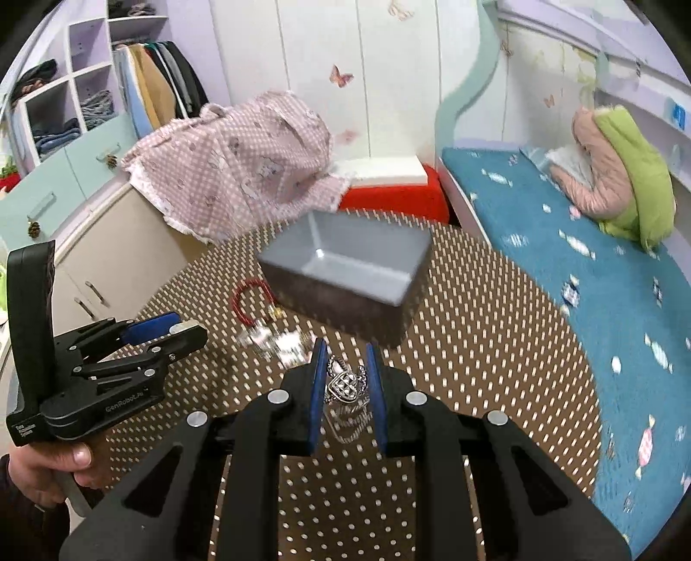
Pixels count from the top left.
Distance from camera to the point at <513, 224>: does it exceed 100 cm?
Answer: no
